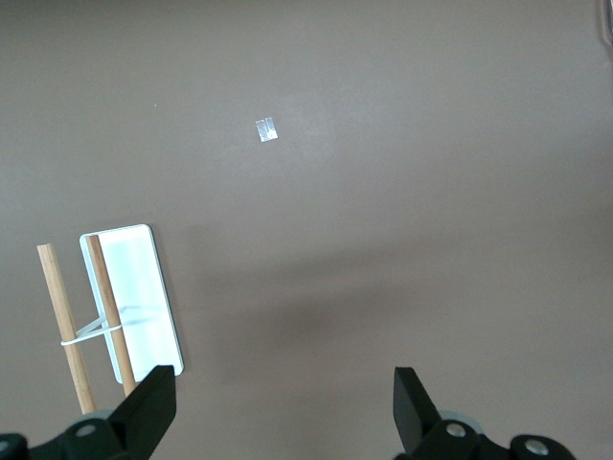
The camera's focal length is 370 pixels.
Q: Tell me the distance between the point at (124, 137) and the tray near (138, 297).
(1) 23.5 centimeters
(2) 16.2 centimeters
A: 1
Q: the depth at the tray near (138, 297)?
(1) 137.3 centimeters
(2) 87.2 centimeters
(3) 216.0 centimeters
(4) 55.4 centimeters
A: 4
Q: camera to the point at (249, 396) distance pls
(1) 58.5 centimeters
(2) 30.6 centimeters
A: 1
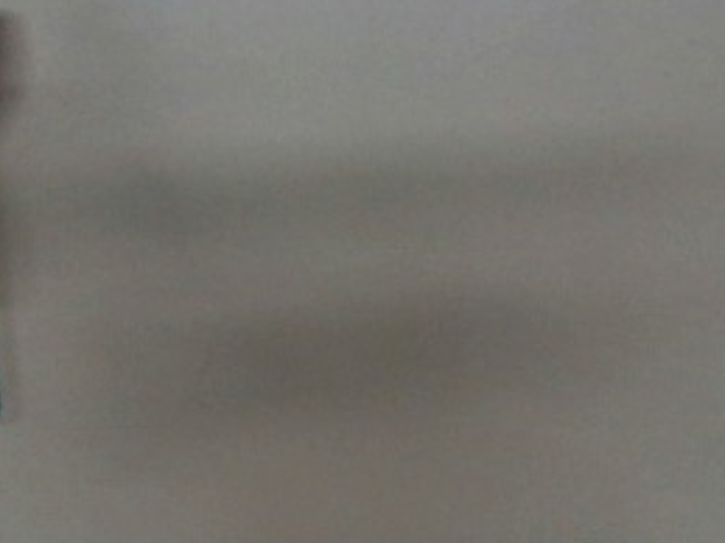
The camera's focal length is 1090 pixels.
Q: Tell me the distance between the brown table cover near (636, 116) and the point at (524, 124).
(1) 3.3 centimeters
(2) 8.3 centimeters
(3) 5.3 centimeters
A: 3
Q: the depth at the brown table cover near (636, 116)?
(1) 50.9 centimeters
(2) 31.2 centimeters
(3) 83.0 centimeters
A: 1
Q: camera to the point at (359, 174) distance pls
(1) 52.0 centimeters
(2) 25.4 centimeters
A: 1
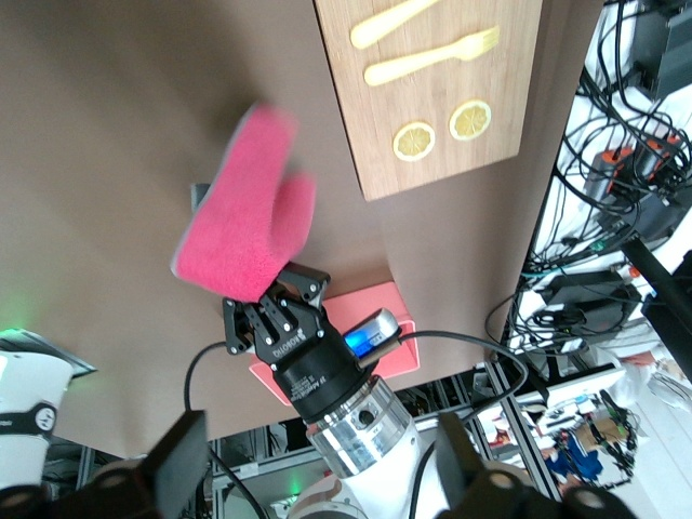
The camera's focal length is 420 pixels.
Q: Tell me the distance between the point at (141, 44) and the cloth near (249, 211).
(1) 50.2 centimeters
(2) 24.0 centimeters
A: 2
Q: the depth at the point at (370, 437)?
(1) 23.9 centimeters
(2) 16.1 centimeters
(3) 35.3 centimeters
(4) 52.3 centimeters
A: 3
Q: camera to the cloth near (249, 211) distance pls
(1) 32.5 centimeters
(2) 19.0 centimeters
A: 1
